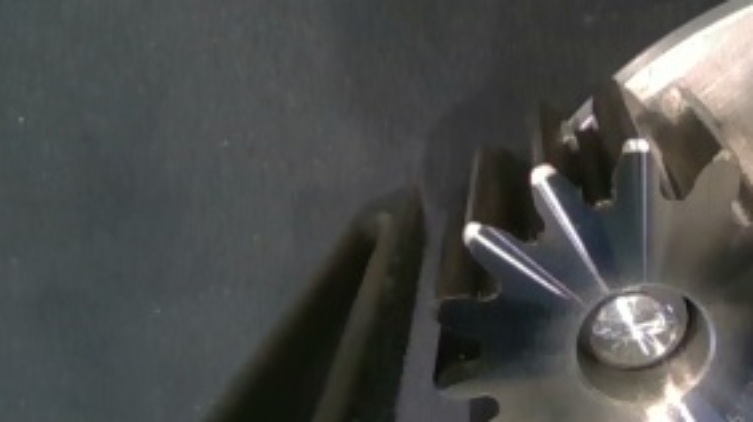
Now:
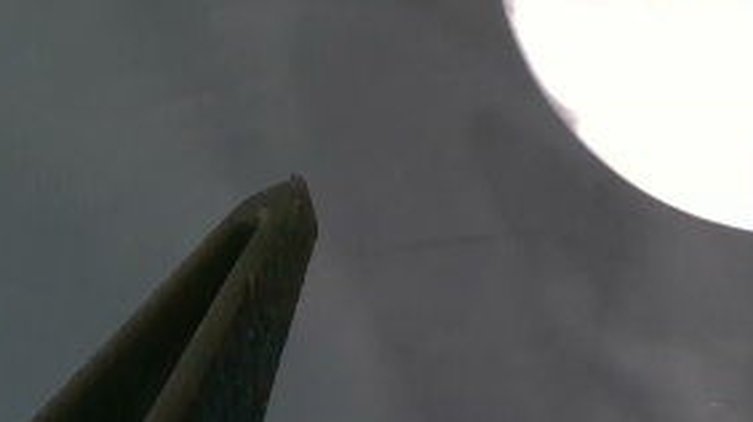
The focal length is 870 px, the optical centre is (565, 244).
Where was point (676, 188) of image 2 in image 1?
out of view
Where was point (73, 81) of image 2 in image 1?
out of view
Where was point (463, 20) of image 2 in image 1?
out of view
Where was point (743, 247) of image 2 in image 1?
out of view
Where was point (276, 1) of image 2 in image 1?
[221, 395]
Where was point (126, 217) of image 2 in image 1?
out of view
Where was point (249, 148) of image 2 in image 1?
out of view
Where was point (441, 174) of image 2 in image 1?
out of view
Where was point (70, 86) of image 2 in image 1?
out of view
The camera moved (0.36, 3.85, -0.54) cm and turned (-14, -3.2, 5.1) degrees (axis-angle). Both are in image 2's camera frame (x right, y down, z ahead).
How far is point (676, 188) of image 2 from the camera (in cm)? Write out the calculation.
In image 1: out of view, so can't triangulate
Depth by eye ≈ 18.2 cm
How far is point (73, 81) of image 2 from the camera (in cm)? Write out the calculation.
In image 1: out of view, so can't triangulate
Depth by eye ≈ 16.7 cm
